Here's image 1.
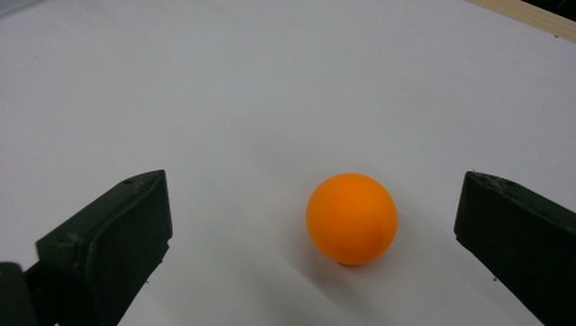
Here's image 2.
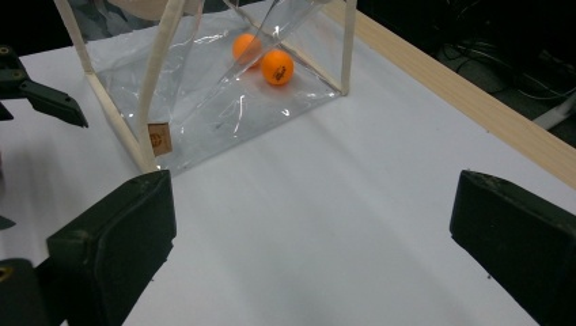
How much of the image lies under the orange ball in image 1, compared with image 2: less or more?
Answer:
Less.
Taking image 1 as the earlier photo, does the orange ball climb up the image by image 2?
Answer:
Yes.
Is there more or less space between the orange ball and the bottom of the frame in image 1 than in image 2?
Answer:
Less.
